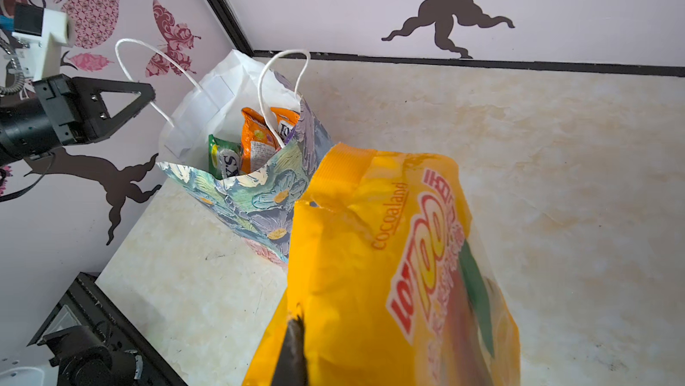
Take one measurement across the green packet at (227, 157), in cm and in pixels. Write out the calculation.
Physical size ~ 4.5 cm
Edges: (208, 157), (241, 157)
Apparent size = 241 - 208 = 33 px
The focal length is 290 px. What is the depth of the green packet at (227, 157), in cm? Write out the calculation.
Distance = focal length * physical size / apparent size = 290 * 4.5 / 33 = 39.5 cm
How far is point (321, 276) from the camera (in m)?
0.09
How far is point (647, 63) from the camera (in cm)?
47.5
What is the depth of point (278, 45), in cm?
87.5
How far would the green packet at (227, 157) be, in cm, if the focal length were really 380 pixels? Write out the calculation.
Distance = focal length * physical size / apparent size = 380 * 4.5 / 33 = 51.8 cm
